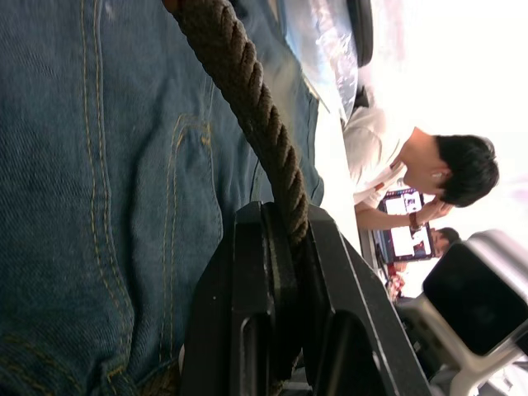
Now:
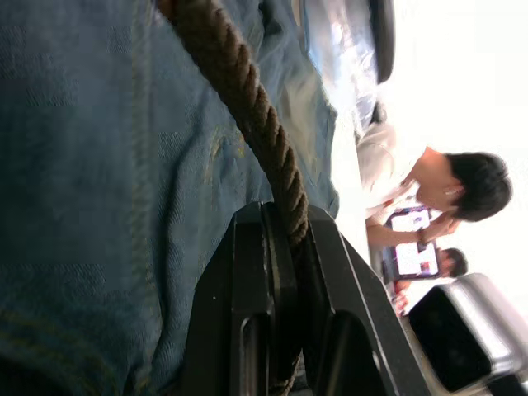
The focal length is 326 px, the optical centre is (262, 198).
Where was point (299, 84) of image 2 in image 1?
[275, 70]
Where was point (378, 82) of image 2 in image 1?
[359, 65]
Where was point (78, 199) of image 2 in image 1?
[28, 200]
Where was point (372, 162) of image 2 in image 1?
[359, 147]
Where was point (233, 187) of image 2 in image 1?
[202, 179]
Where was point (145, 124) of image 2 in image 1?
[101, 121]
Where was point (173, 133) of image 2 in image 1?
[132, 128]
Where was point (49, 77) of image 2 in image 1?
out of view
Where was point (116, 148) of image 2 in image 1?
[69, 147]
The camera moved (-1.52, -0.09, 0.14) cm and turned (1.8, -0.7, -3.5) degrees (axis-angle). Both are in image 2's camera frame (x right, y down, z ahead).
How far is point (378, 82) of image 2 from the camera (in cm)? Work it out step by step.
Same point in image 1: (359, 65)
Lens distortion: small
With the camera's turn undone = (359, 65) rotated by (-1.8, 0.7, 3.5) degrees = (370, 83)
Disparity in x = 370 - 378 = -8 px, too small to triangulate
Depth by eye ~ 57.8 cm
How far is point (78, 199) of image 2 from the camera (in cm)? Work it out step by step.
Same point in image 1: (28, 200)
Lens distortion: small
With the camera's turn undone = (28, 200) rotated by (-1.8, 0.7, 3.5) degrees = (34, 196)
Disparity in x = 34 - 78 = -44 px
Pixels from centre = 34 - 262 = -228 px
Depth = (focal length * move right - pixels from centre * move ahead) / disparity = (326 * (-1.52) - (-228) * 0.14) / (-44) = (-495.52 - (-31.92)) / (-44) = -463.6 / (-44) = 10.5 cm
